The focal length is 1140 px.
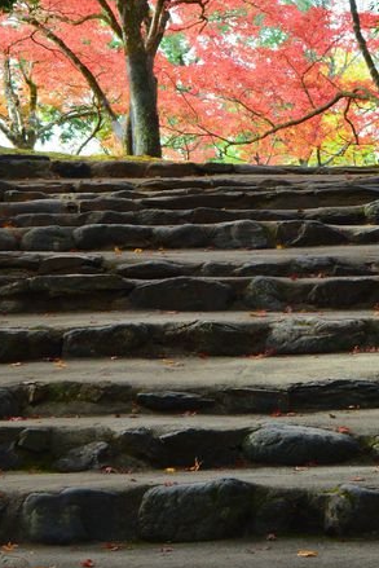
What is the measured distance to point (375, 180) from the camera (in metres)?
8.82

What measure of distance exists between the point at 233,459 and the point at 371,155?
1696 cm

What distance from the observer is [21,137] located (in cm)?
1894

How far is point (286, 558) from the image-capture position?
143 inches

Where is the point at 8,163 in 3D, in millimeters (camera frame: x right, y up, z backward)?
(-1570, 1042, -9805)

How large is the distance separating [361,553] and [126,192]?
5138 mm

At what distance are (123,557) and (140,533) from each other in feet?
0.57

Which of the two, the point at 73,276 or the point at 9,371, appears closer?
the point at 9,371

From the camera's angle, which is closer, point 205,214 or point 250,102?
point 205,214

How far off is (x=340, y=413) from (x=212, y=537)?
1045mm

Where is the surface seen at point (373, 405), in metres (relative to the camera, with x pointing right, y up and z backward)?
(0.76, -0.50, -4.75)

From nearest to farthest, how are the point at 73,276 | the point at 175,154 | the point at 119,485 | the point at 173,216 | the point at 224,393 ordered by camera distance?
the point at 119,485
the point at 224,393
the point at 73,276
the point at 173,216
the point at 175,154

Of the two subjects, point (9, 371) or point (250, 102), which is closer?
point (9, 371)

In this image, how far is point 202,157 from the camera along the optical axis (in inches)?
949

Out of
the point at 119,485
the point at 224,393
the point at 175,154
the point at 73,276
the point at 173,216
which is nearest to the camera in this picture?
the point at 119,485

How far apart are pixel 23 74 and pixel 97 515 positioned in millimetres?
15410

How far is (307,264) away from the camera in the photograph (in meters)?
6.33

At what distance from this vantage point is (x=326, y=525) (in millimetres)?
3819

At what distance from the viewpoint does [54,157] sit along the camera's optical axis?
1077 centimetres

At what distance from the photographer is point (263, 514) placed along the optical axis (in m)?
3.86

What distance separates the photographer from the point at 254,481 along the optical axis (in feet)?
13.2

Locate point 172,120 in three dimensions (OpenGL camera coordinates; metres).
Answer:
(-0.29, 2.82, -19.52)

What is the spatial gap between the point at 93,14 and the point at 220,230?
33.3 feet
